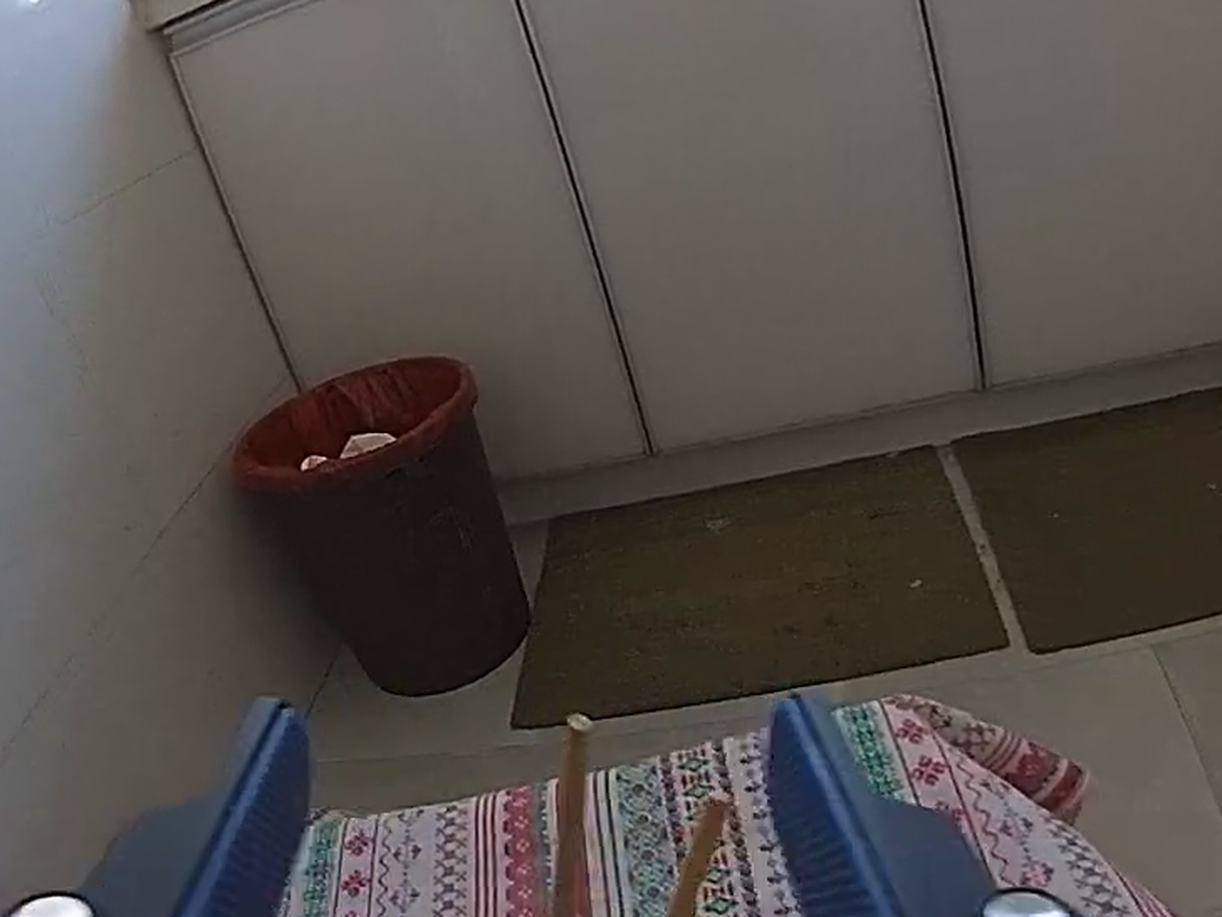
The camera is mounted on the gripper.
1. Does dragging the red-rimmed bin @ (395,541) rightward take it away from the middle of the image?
no
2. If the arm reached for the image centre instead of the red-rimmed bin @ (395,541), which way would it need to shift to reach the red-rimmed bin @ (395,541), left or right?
left
